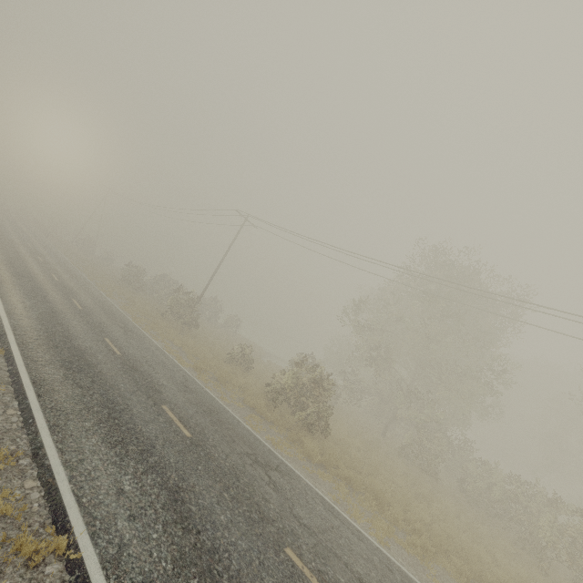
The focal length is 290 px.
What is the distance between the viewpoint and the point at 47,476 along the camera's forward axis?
5.48 meters

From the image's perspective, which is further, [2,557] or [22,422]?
[22,422]

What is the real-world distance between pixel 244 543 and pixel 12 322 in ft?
36.5

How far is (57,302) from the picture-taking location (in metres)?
15.2

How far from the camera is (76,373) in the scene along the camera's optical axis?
30.8ft

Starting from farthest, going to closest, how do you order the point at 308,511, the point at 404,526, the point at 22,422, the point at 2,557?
the point at 404,526, the point at 308,511, the point at 22,422, the point at 2,557

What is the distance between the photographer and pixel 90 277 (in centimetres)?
2853

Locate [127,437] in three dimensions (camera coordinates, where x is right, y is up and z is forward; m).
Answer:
(-4.22, -3.75, 7.48)

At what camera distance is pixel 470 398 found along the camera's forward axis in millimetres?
18812

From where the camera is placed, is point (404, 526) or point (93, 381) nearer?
point (93, 381)

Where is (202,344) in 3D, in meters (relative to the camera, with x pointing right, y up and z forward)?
(-7.14, -4.28, 23.42)

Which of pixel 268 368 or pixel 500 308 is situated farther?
pixel 268 368

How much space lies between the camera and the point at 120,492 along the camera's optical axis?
5.80m

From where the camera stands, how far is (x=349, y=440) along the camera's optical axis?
1703 cm

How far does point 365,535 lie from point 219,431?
18.2ft

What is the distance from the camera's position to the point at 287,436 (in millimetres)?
13820

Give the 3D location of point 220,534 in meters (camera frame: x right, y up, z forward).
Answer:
(-1.44, -4.95, 5.95)

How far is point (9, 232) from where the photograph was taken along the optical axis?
29078 millimetres

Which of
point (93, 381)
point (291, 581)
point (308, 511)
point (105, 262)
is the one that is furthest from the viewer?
point (105, 262)

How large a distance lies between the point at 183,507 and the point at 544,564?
1748cm

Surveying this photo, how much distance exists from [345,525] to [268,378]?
50.3ft
